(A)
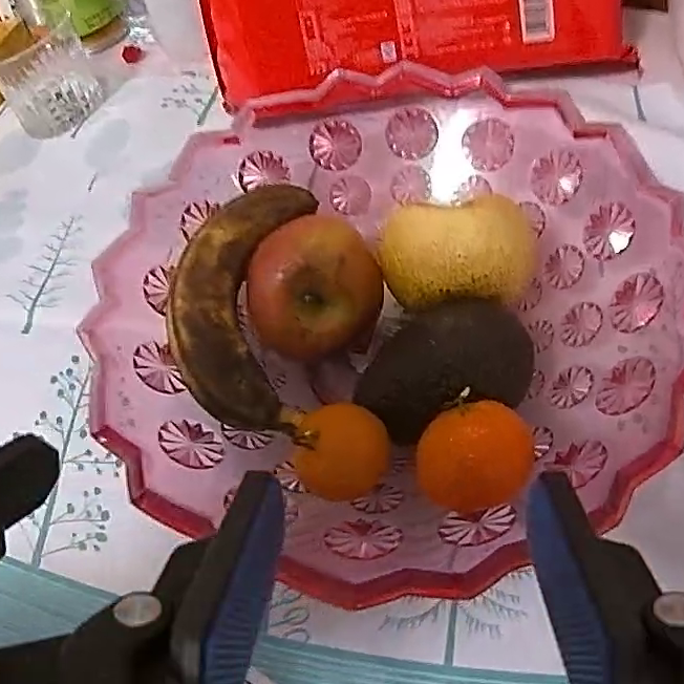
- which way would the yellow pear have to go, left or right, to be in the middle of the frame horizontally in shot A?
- Left
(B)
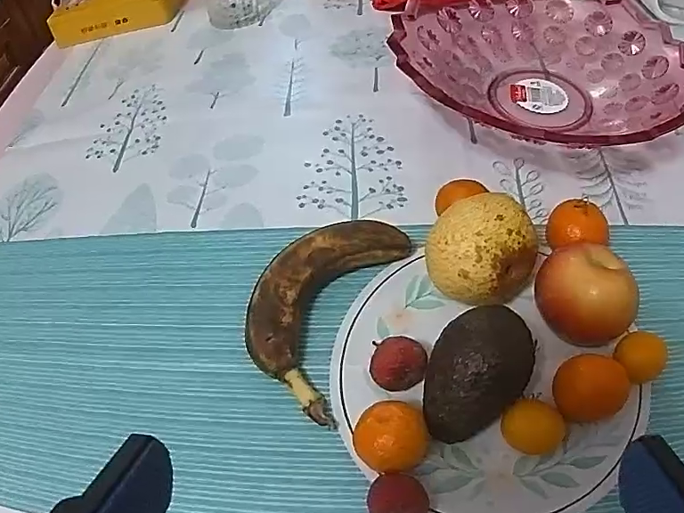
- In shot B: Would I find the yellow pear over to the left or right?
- Right
